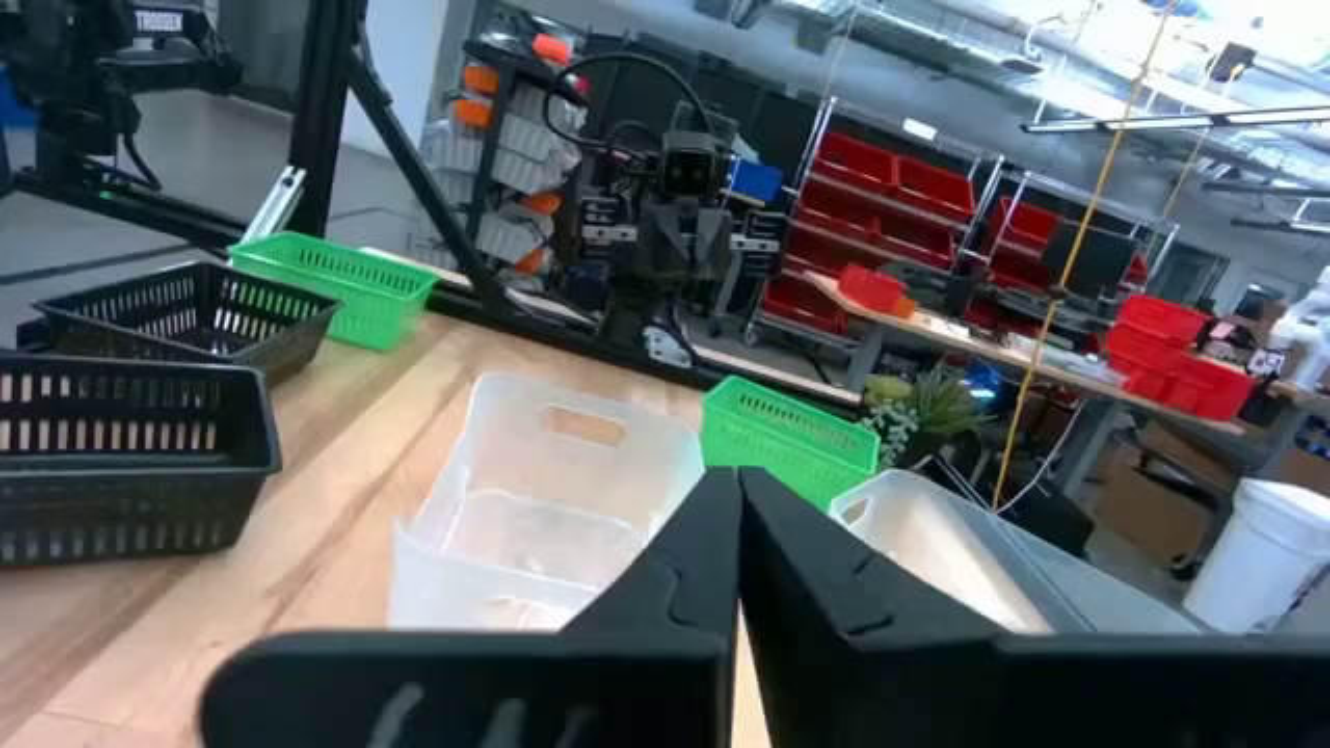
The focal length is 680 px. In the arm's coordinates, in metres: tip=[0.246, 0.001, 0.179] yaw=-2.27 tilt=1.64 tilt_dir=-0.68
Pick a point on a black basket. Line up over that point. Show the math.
Black basket: at (140, 453)
Where the gripper would land: below the picture
Gap right in the picture ≈ -0.247 m
Gap up in the picture ≈ 0.224 m
Picture right, in the arm's axes = (cos(yaw), sin(yaw)) = (cos(-2.27), sin(-2.27)) = (-0.644, -0.765)
Picture up, in the arm's axes = (-sin(yaw), cos(yaw)) = (0.765, -0.644)
Move = gap right × picture right + gap up × picture up = -0.247 × (-0.644, -0.765) + 0.224 × (0.765, -0.644) = (0.330, 0.045) m
Goal = tip + move = (0.246, 0.001) + (0.330, 0.045) = (0.576, 0.046) m
Length of the move = √(0.330² + 0.045²) = 0.333 m
Lined up before the move (within 0.02 m)? 0.333 ≥ 0.02, so no
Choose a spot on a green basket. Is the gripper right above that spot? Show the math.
Green basket: at (769, 437)
Where the gripper would land: below the picture
Gap right in the picture ≈ 0.114 m
Gap up in the picture ≈ 0.405 m
Picture right, in the arm's axes = (cos(yaw), sin(yaw)) = (cos(-2.27), sin(-2.27)) = (-0.644, -0.765)
Picture up, in the arm's axes = (-sin(yaw), cos(yaw)) = (0.765, -0.644)
Move = gap right × picture right + gap up × picture up = 0.114 × (-0.644, -0.765) + 0.405 × (0.765, -0.644) = (0.236, -0.348) m
Goal = tip + move = (0.246, 0.001) + (0.236, -0.348) = (0.482, -0.347) m
Length of the move = √(0.236² + (-0.348)²) = 0.420 m
Lined up (within 0.02 m)? 0.420 ≥ 0.02, so no
